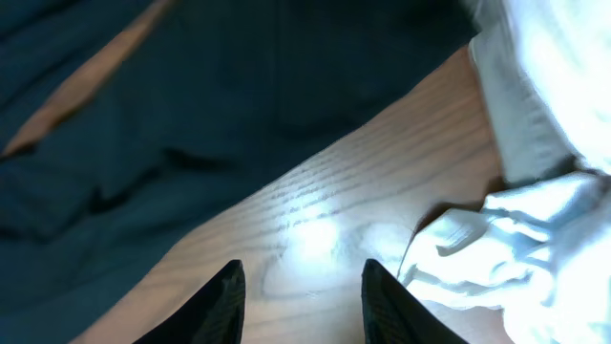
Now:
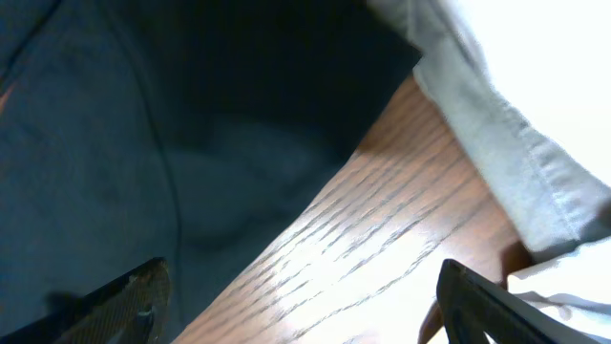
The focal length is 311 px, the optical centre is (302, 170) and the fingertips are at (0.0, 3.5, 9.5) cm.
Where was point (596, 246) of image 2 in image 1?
[550, 183]
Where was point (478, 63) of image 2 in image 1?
[515, 45]
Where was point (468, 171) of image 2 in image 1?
[482, 120]
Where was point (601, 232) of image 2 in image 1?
[555, 175]
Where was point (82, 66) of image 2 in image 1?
out of view
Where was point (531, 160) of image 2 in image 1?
[527, 119]
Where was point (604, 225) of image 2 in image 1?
[559, 171]
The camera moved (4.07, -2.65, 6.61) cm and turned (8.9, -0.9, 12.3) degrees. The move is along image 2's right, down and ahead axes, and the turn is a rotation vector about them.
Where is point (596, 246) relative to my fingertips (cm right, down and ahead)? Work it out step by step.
In image 1: (550, 183)
Lens distortion: small
Corrected for the turn = (550, 183) rotated by (-8.9, 0.9, -12.3) degrees = (562, 177)
Parallax in y = 177 − 246 = -69 px
Pixels from centre = 177 − 170 = 7 px
Depth = (focal length × move down − pixels from centre × move ahead) / parallax = (311 × (-2.65) − 7 × 6.61) / (-69) = (-824.15 − 46.27) / (-69) = -870.42 / (-69) = 12.6 cm
Right of the camera = (x − centre x) × depth / focal length = (596 − 302) × 12.6 / 311 = 11.9 cm
Down from the camera = (y − centre y) × depth / focal length = (246 − 170) × 12.6 / 311 = 3.1 cm
From the fingertips = (right, down, depth) − fingertips = (11.9, 3.1, 12.6) − (0.0, 3.5, 9.5) = (11.9, -0.4, 3.1) cm
Would closing now pinch that exact spot? no
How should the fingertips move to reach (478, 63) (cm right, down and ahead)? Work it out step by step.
In image 1: (515, 45)
Lens distortion: small
Corrected for the turn = (515, 45) rotated by (-8.9, 0.9, -12.3) degrees = (484, 57)
Parallax in x = 484 − 478 = 6 px, too small to triangulate
Estimated depth ≈ 10.1 cm
Right of the camera = (x − centre x) × depth / focal length = (478 − 302) × 10.1 / 311 = 5.7 cm
Down from the camera = (y − centre y) × depth / focal length = (63 − 170) × 10.1 / 311 = -3.5 cm
From the fingertips = (right, down, depth) − fingertips = (5.7, -3.5, 10.1) − (0.0, 3.5, 9.5) = (5.7, -7.0, 0.6) cm
Would closing now pinch that exact spot? no
